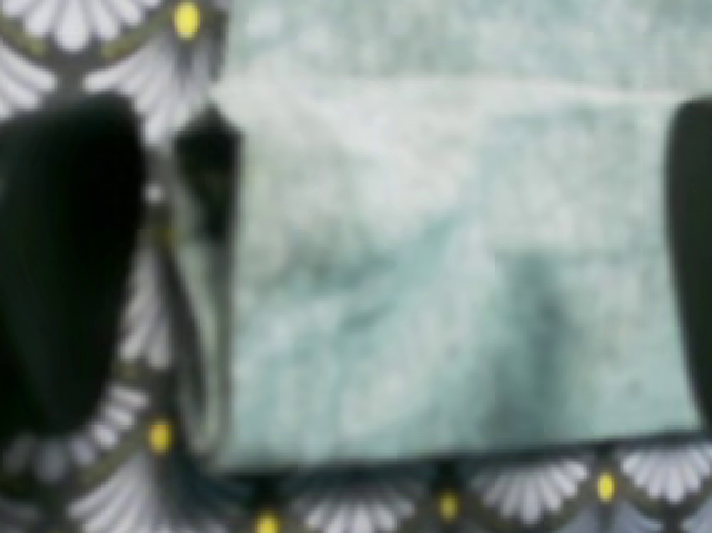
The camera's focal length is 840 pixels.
### what is distance of the spot at <703, 469> to the camera
approximately 19.9 centimetres

### How far is the spot at <515, 432> from the spot at <309, 350>?
approximately 5.4 centimetres

### What's the depth of the spot at <515, 432> in this frame?
approximately 17.1 centimetres

### What distance is the spot at <257, 255> from the camera at?
approximately 13.4 centimetres

### I want to know how far the spot at <309, 350> is from the camera.
approximately 14.1 centimetres

### Which of these is closer to the viewer: the spot at <612, 163> or the spot at <269, 380>?
the spot at <269, 380>

### Judge whether the spot at <379, 165> lies more than 8 centimetres away from the camera.
yes

